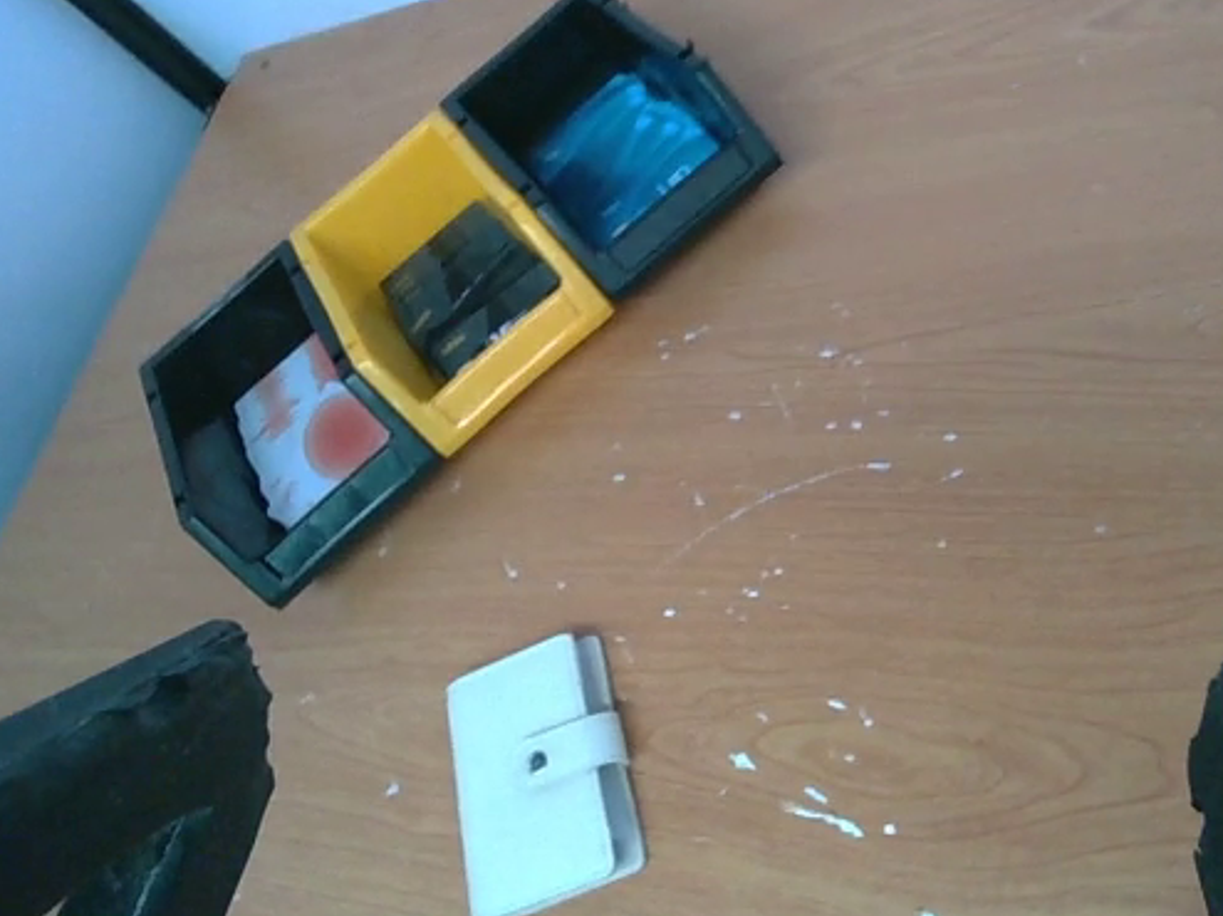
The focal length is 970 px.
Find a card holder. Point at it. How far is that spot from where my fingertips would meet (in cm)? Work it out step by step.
Where the fingertips would meet: pixel (739, 684), depth ≈ 9.6 cm
Card holder: pixel (553, 830), depth ≈ 40.0 cm
Ahead = object depth - fingertip depth = 40.0 - 9.6 = 30.4 cm
Right of the fingertips ≈ -7.3 cm
Down from the fingertips ≈ 16.5 cm
Distance = √(ahead² + right² + down²) = √(30.4² + (-7.3)² + 16.5²) = 35.4 cm
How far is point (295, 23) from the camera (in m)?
0.872
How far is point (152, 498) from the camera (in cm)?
63.8
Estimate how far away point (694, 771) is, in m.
0.406
